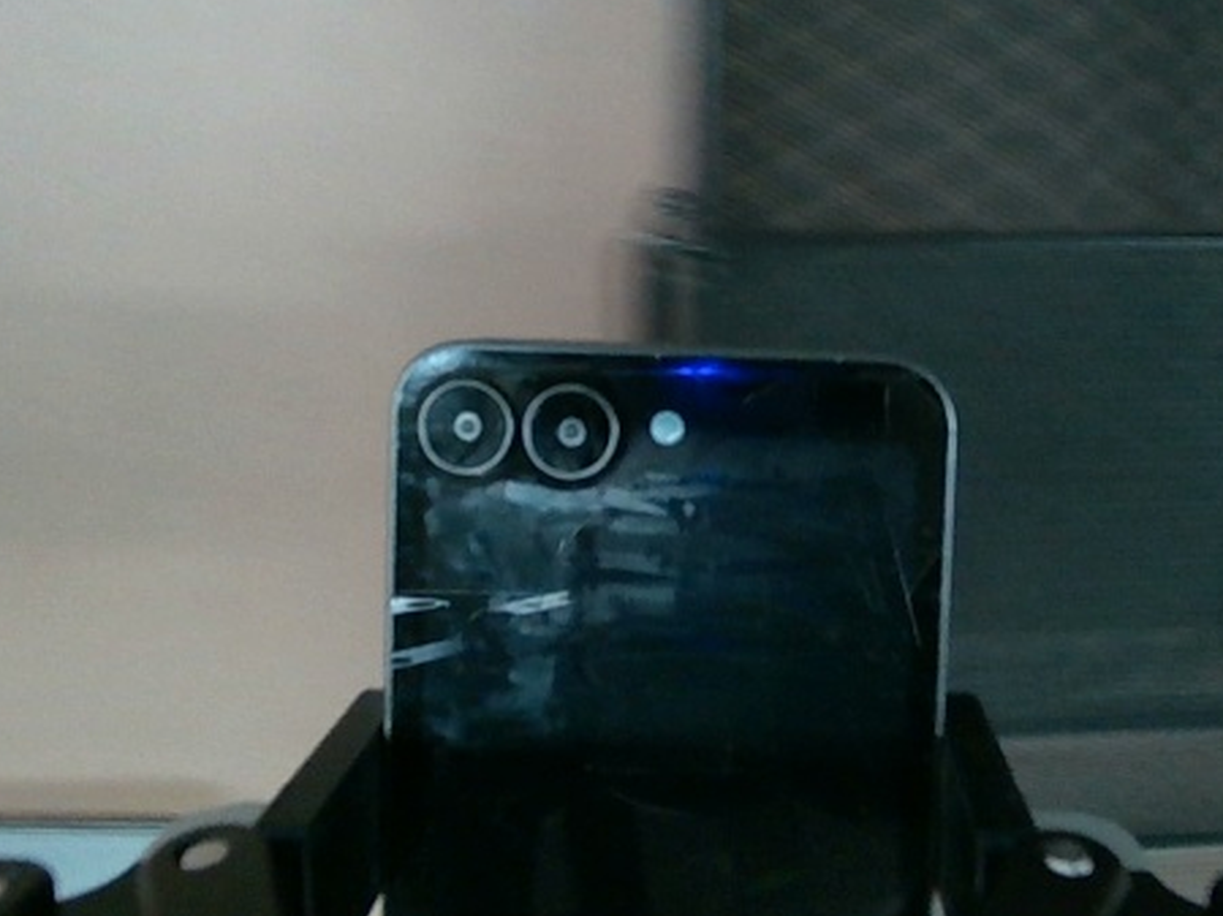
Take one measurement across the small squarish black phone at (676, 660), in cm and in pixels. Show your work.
Real size ≈ 7.6 cm
Endpoints: (389, 653), (940, 667)
Size in the image = √((940 - 389)² + (667 - 653)²) = 551 px
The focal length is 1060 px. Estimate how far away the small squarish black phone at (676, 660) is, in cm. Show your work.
Distance from the camera = focal length · real size / size in the image = 1060 · 7.6 / 551 = 14.6 cm
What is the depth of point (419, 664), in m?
0.144
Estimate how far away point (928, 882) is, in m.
0.145
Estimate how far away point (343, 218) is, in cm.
38.0
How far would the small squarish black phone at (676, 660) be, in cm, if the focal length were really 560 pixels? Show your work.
Distance from the camera = focal length · real size / size in the image = 560 · 7.6 / 551 = 7.7 cm
